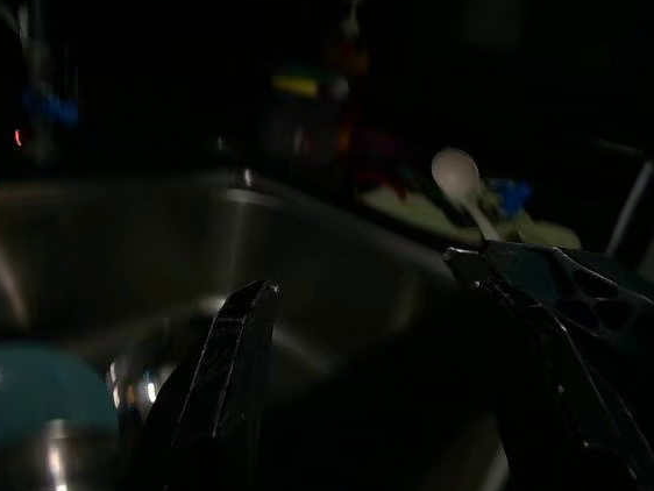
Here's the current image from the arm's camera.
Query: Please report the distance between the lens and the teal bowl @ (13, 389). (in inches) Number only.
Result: 17.1
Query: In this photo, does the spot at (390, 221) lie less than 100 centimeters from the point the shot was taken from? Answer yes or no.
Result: Yes.
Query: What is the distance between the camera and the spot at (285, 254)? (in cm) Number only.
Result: 63.2
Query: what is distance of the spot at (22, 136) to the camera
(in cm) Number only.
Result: 51.6
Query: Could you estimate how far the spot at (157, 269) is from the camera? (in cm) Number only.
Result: 59.5
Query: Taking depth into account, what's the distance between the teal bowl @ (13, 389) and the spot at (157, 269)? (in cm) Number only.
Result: 20.3
